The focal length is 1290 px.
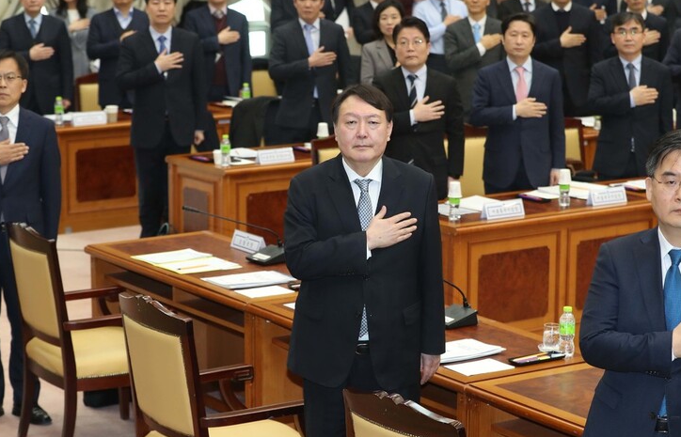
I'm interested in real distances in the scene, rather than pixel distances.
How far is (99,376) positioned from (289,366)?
4.47ft

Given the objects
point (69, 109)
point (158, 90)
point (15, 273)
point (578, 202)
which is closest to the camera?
point (15, 273)

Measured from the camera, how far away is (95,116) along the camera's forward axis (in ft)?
27.7

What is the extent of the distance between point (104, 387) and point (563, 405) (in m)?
1.96

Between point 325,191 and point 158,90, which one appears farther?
point 158,90

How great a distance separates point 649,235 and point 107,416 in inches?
119

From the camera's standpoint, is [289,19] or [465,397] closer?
[465,397]

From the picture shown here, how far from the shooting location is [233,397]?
14.4 ft

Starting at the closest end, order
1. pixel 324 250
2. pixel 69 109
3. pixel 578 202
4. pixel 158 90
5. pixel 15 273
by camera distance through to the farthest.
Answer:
1. pixel 324 250
2. pixel 15 273
3. pixel 578 202
4. pixel 158 90
5. pixel 69 109

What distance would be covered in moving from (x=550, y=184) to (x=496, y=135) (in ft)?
1.24

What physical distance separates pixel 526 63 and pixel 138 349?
3398 millimetres

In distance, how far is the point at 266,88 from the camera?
34.5 feet

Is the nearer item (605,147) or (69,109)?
(605,147)

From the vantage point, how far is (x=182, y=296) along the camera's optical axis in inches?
204

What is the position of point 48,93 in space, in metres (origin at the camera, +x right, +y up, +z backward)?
(-2.08, 0.89, -9.24)

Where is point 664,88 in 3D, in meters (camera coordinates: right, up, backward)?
(1.74, 0.70, -6.92)

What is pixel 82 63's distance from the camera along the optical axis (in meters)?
10.9

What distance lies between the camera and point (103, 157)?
857cm

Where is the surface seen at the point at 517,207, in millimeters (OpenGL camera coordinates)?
(804, 51, -5838)

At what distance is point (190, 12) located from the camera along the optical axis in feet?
32.3

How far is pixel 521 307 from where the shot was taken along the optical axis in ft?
19.3

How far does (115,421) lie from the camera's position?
205 inches

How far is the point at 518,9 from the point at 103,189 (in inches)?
170
